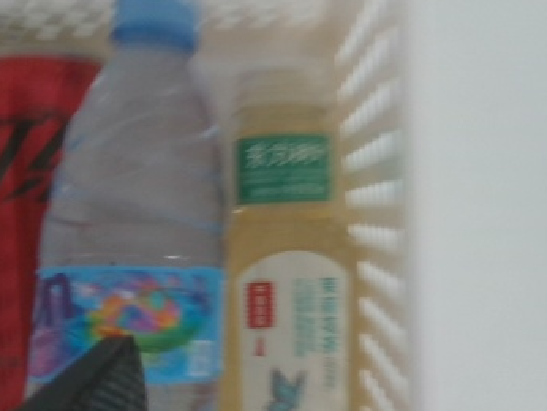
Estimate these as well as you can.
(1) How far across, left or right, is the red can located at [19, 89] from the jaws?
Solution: left by 12.5 cm
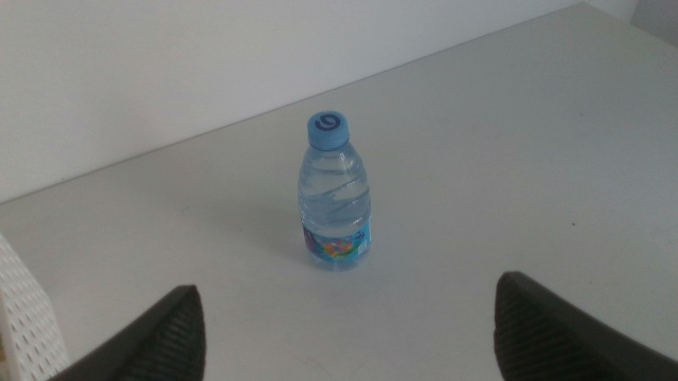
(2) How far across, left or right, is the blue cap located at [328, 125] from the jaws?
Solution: left by 1.1 cm
